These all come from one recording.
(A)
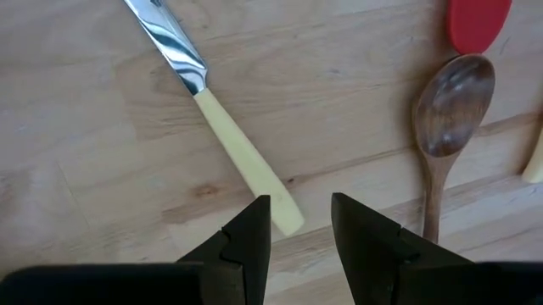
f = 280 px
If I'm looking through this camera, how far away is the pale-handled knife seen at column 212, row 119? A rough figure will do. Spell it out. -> Sixteen centimetres
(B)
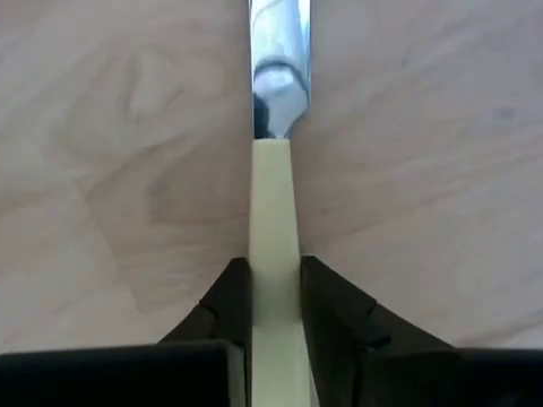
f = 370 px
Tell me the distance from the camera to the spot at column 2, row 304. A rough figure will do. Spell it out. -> Eleven centimetres
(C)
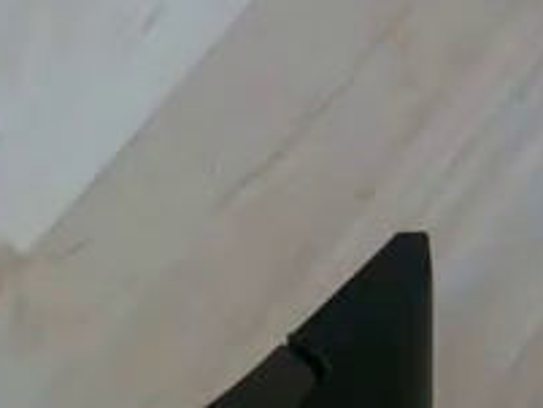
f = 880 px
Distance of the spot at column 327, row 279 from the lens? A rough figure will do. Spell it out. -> Nineteen centimetres
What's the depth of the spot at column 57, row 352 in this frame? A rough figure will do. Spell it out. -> Nineteen centimetres
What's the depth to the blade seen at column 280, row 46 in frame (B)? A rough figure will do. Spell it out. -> Ten centimetres
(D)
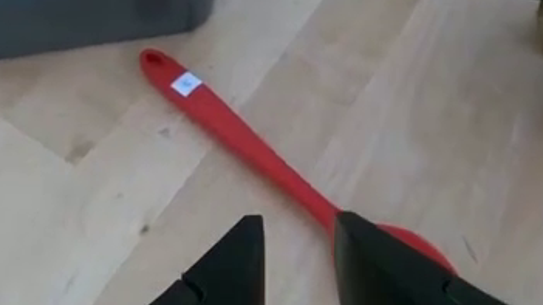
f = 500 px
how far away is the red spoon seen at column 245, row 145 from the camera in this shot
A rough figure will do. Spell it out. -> Twenty-four centimetres
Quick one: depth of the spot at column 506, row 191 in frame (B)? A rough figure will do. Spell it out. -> Twelve centimetres
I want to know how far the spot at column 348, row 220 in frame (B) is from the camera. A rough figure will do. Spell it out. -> Eleven centimetres
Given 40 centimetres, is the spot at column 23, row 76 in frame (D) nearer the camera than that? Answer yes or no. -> Yes
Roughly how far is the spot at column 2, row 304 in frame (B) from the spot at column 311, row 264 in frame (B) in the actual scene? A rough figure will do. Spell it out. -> Ten centimetres
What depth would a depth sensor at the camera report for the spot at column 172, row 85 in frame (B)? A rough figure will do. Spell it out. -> Eleven centimetres
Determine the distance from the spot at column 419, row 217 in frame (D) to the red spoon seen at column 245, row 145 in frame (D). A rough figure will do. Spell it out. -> Nine centimetres
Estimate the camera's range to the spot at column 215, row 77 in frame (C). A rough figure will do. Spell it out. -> Nineteen centimetres
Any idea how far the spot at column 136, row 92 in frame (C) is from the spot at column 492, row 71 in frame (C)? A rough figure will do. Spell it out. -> Eight centimetres
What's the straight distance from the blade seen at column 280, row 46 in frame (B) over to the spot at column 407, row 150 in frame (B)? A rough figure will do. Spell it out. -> Five centimetres
